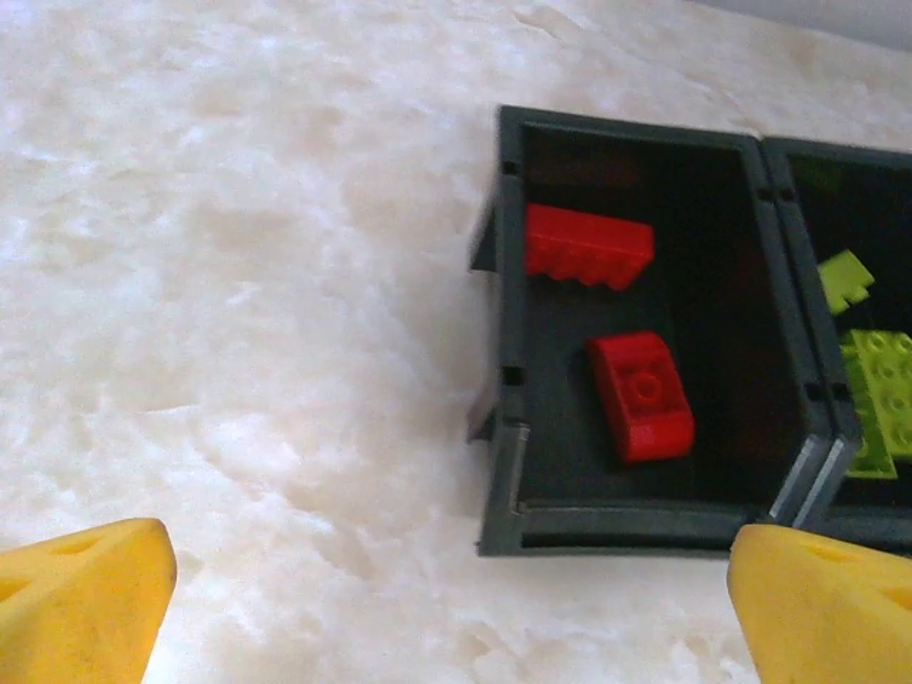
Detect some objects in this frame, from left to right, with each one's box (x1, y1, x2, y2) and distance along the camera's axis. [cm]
black plastic bin: [472, 107, 841, 556]; 25.8 cm
red toy brick: [526, 204, 654, 291]; 27.2 cm
red toy brick: [586, 332, 695, 463]; 25.2 cm
black plastic bin: [762, 138, 912, 553]; 27.5 cm
lime green toy brick: [818, 251, 875, 315]; 28.3 cm
lime green toy brick: [842, 331, 912, 479]; 27.4 cm

